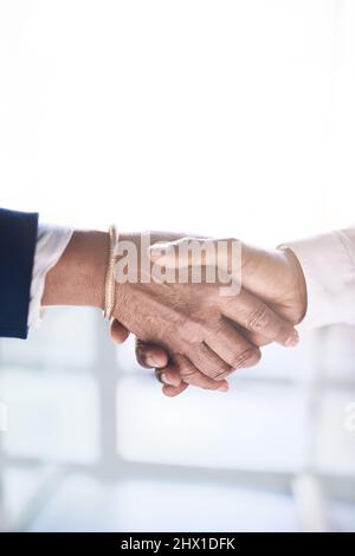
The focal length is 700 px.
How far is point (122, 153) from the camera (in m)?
0.772
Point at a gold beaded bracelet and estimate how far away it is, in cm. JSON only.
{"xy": [110, 276], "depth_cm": 52.0}
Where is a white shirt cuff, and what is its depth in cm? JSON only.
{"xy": [45, 264], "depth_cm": 48.5}
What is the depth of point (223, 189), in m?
0.779
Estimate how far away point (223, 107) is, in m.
0.757
